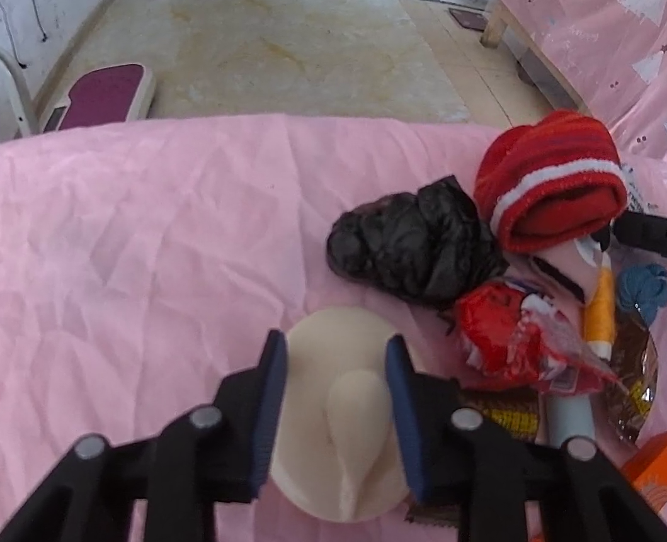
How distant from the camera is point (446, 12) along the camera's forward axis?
1.882 m

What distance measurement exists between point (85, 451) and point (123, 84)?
4.625ft

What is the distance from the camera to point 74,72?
130.3cm

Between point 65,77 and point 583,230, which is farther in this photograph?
point 65,77

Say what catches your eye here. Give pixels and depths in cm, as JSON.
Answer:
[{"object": "pink-clothed desk", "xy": [89, 248], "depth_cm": 14.5}]

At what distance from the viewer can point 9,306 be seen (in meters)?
0.126

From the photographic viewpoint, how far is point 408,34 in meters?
1.670

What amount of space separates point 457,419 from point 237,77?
1.548 metres

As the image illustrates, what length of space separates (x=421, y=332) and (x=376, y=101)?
4.573 feet

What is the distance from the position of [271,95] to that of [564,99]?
1214 mm

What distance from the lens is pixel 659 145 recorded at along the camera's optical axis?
2.893ft

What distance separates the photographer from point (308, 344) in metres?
0.127

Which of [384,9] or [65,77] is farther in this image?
[384,9]

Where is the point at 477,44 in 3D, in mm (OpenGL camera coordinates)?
(777, 1208, -1727)

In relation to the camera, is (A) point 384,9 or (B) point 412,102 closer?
(B) point 412,102

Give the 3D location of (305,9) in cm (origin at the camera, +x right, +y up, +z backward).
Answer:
(-14.9, 135.4, -169.0)

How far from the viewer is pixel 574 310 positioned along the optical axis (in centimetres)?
15.9

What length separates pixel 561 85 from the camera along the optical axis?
1320 millimetres
